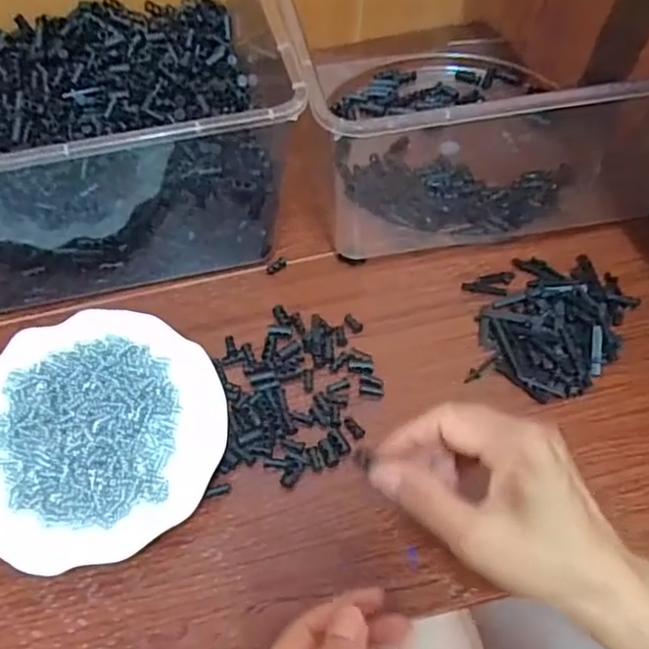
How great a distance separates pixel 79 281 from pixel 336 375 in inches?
8.16

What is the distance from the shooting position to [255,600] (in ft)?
1.112

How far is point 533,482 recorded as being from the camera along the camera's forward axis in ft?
0.900

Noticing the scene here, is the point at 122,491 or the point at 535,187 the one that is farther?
the point at 535,187

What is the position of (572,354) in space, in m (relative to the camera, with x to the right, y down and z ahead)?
(0.168, 0.024, 0.439)

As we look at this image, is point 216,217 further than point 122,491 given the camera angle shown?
Yes

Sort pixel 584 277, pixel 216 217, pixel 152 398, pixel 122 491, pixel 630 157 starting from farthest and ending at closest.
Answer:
pixel 630 157 → pixel 584 277 → pixel 216 217 → pixel 152 398 → pixel 122 491

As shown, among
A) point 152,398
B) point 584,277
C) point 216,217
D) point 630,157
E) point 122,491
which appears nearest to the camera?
point 122,491

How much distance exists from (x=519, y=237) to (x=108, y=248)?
31.8cm

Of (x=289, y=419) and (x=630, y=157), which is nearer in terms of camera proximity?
(x=289, y=419)

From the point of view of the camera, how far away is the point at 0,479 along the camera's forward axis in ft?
1.179

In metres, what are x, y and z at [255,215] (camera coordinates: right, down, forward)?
(-0.053, -0.077, 0.456)

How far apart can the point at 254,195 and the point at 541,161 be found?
0.266 m

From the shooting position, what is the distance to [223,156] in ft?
1.544

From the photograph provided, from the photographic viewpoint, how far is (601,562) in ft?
0.883

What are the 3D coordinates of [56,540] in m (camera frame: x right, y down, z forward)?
(-0.163, 0.131, 0.337)

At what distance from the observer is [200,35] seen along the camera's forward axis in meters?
0.558

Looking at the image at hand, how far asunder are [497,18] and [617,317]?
0.356 meters

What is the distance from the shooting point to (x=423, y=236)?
509 mm

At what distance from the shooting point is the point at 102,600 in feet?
1.088

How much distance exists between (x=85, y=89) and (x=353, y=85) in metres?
0.248

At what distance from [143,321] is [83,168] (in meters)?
0.136

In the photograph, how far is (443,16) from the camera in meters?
0.681
